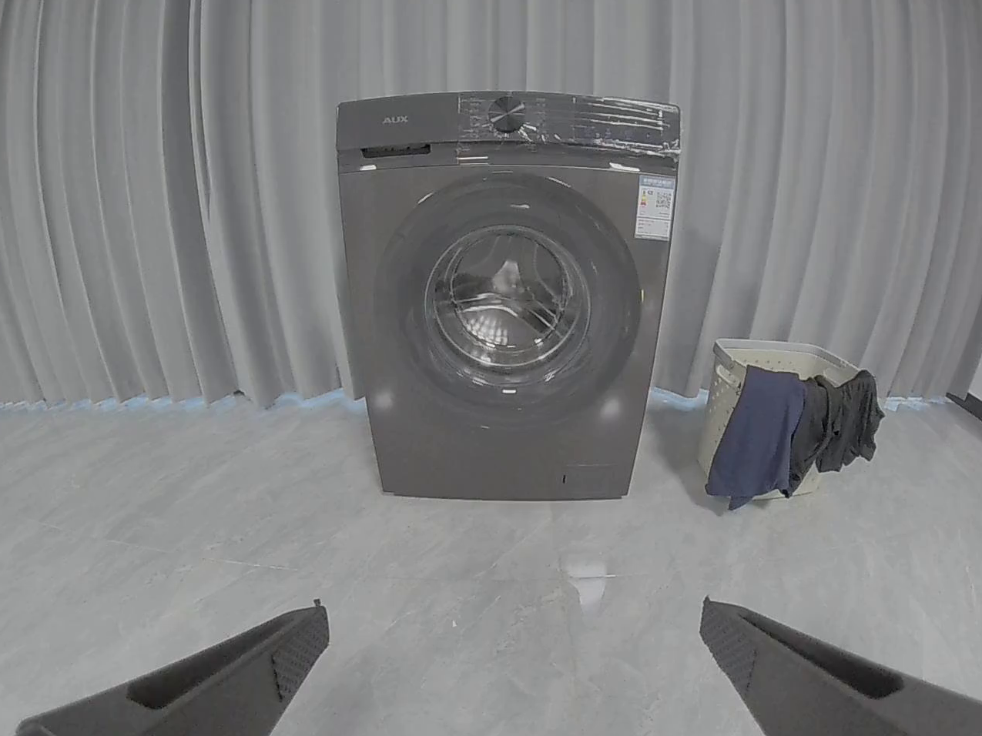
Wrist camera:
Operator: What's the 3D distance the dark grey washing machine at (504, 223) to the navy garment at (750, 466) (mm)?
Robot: approximately 711 mm
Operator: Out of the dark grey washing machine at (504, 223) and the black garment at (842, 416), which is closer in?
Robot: the dark grey washing machine
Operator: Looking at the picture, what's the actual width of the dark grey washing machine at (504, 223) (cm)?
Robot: approximately 58.8 cm
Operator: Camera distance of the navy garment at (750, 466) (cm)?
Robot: approximately 79.1 cm
